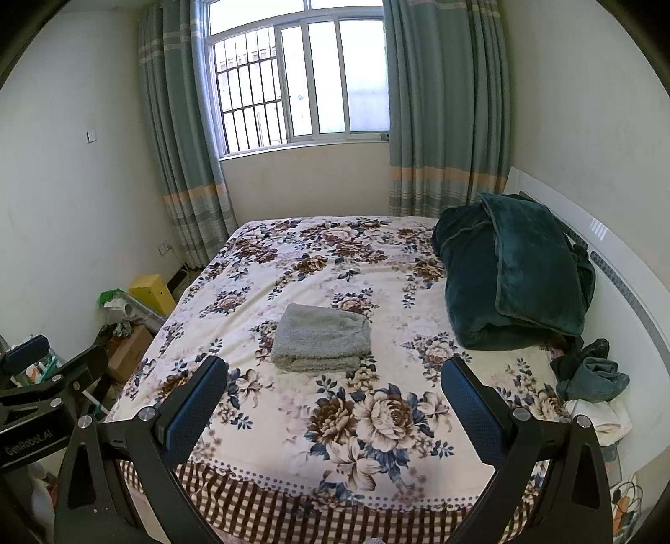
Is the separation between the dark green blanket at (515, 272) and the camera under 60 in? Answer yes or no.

yes

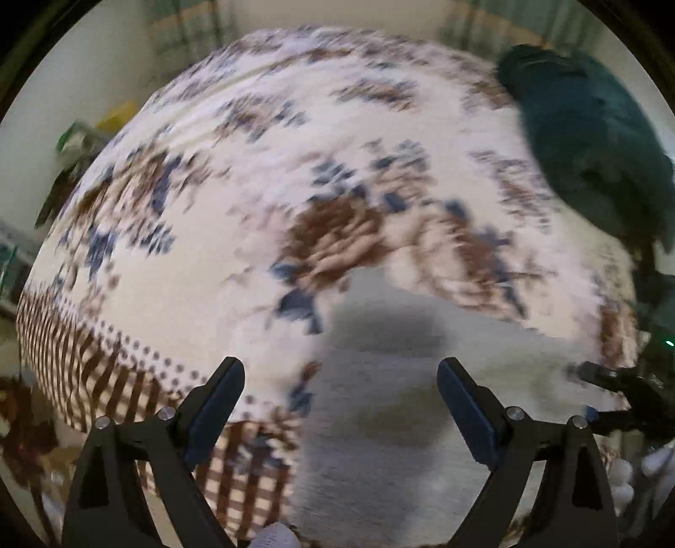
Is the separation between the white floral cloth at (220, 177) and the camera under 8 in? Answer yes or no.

no

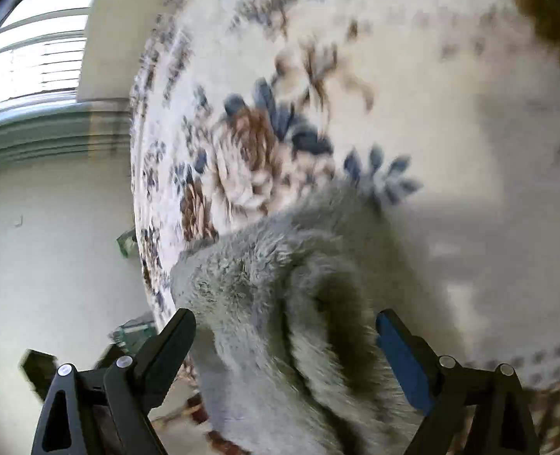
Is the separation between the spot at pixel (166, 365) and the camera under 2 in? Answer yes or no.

no

